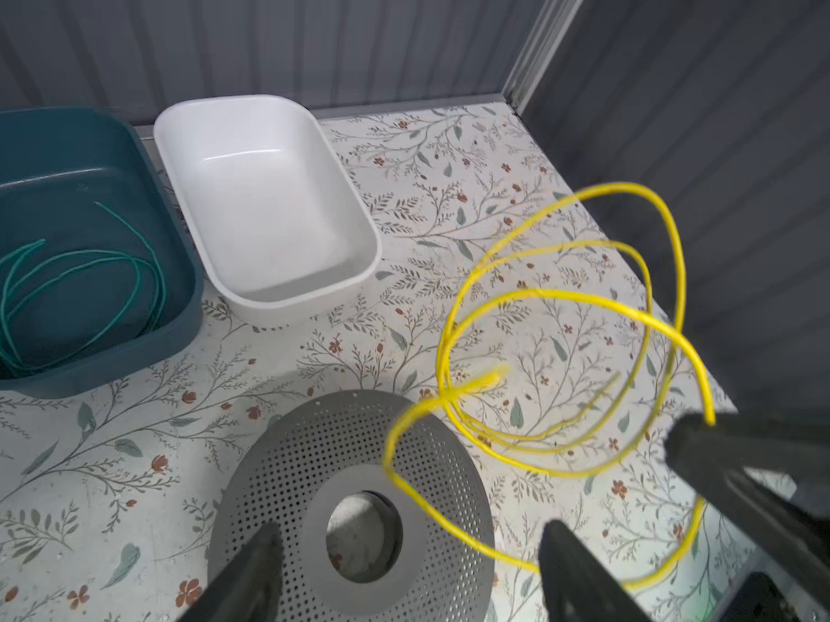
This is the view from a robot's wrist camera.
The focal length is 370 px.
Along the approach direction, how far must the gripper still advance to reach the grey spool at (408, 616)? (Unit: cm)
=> About 8.1cm, forward only.
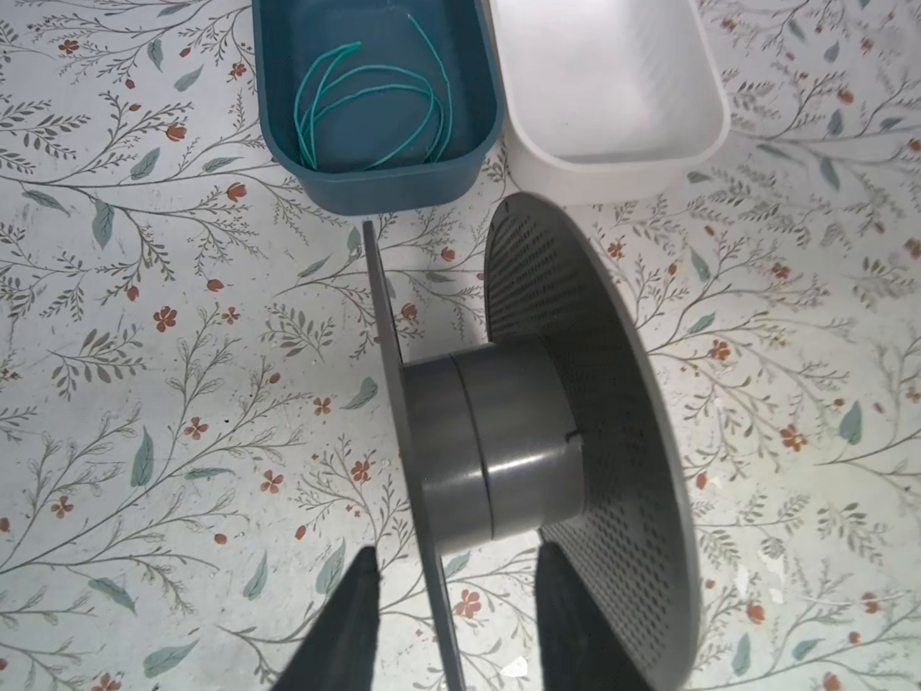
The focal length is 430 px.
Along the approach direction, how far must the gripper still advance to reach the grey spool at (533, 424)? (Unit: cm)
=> About 4.8cm, forward only.
